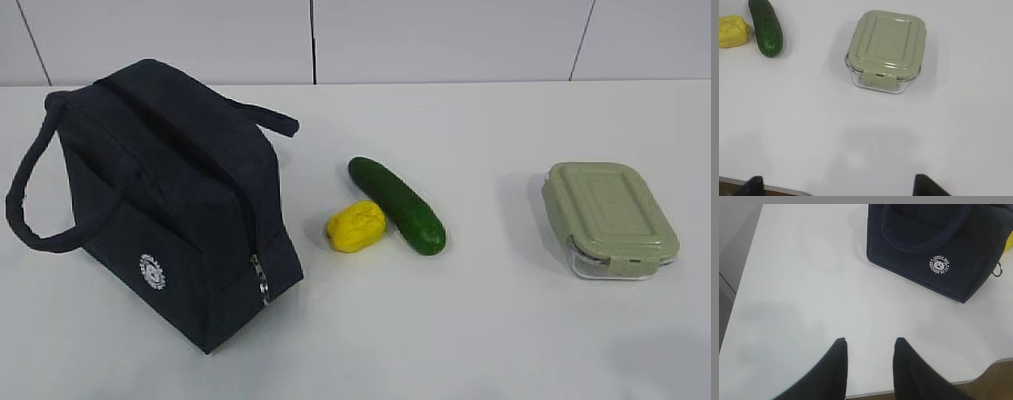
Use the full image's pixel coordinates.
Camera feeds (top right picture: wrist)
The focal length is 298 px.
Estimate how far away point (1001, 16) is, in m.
0.567
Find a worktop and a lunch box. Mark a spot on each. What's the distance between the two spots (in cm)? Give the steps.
Worktop: at (827, 119), depth ≈ 42.3 cm
Lunch box: at (887, 49), depth ≈ 42.2 cm
Gap across the image ≈ 13.1 cm
Depth gap = 42.3 - 42.2 = 0.1 cm
Total distance = √(gap across the image² + depth gap²) = √(13.1² + 0.1²) = 13.1 cm
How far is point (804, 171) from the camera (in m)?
0.377
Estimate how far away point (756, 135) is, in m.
0.407
